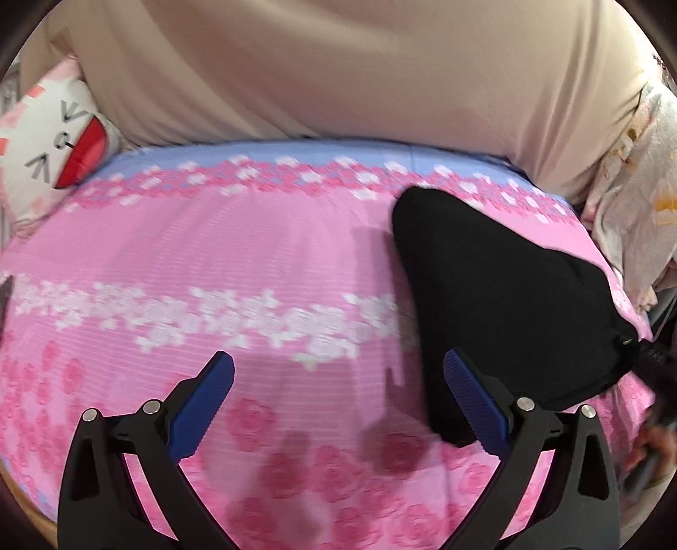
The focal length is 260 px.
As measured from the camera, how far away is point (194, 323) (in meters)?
0.190

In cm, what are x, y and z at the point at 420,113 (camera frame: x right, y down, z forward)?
(14.1, -27.2, 36.2)

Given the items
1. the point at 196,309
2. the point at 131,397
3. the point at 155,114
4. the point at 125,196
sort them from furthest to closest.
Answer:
the point at 155,114
the point at 125,196
the point at 196,309
the point at 131,397

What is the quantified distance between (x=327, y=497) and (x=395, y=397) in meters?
0.086

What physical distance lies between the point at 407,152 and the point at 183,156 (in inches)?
17.36

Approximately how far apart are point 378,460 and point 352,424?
3.1 centimetres

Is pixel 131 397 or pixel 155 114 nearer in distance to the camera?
pixel 131 397

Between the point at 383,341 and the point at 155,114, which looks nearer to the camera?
the point at 383,341

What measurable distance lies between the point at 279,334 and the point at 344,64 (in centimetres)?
36.4

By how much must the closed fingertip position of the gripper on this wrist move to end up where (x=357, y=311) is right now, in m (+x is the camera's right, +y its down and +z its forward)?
(0.017, -0.004, 0.085)

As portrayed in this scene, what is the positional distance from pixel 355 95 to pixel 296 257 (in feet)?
0.936

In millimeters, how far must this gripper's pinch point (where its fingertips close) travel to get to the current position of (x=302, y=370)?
62

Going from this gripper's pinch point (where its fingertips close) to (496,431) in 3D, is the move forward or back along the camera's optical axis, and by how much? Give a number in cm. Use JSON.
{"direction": "back", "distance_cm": 7.3}

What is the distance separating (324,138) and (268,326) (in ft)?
1.323

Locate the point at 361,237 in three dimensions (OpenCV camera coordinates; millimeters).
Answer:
(27, -41, 284)

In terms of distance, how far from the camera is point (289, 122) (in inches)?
16.23

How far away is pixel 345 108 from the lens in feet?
1.200

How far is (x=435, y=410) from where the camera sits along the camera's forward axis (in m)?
0.147

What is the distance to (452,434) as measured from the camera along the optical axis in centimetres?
13.8

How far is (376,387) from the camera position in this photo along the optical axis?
17.2 centimetres

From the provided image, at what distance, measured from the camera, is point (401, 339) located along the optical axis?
0.201m

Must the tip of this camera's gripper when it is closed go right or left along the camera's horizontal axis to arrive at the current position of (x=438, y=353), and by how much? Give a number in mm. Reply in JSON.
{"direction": "right", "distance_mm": 68}

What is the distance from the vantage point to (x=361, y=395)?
0.168 metres

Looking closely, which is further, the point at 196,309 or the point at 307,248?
the point at 307,248

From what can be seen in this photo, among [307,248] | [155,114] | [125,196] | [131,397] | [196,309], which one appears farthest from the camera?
[155,114]

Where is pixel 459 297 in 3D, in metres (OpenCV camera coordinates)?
(0.092, 0.017, 0.180)

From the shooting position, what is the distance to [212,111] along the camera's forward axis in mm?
371
